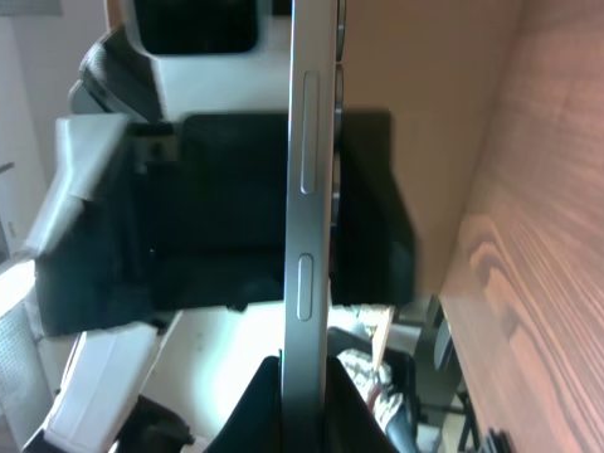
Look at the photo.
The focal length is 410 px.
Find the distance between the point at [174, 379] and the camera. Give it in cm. The point at [174, 379] sits about 304.2 cm away.
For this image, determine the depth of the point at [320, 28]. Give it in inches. The depth is 2.7 in.
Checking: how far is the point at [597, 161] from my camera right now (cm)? 38.7 cm, roughly.
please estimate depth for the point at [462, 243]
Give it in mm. Its depth is about 764 mm.
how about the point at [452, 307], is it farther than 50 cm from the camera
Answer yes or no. Yes
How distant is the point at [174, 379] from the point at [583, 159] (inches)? ~124.0 in
